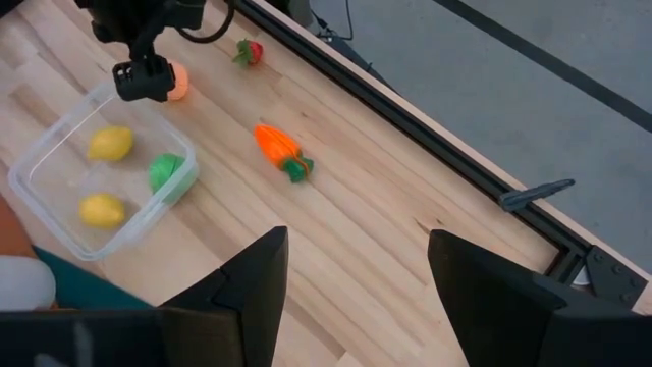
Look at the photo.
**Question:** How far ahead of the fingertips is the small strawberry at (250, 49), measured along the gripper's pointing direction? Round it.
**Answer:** Around 40 centimetres to go.

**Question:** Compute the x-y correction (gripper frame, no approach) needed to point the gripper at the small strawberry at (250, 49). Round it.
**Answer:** It's 11 centimetres left and 7 centimetres up.

